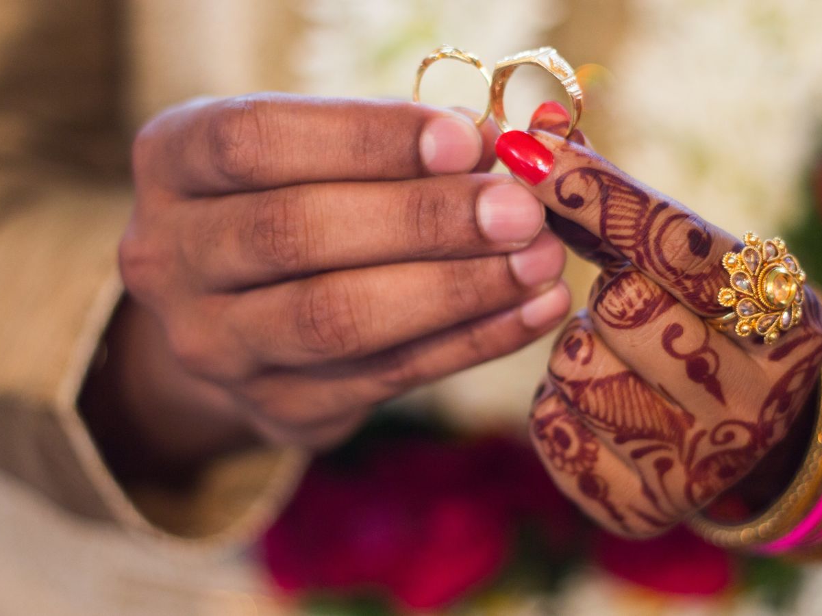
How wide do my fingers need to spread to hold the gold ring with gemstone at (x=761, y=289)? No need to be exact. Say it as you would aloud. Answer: Two centimetres.
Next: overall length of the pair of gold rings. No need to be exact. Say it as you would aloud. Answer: Four centimetres.
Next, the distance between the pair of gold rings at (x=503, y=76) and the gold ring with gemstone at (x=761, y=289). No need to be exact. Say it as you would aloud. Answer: Eight centimetres.
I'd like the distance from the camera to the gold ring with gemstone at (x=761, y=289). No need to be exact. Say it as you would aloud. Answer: Twenty-one centimetres.
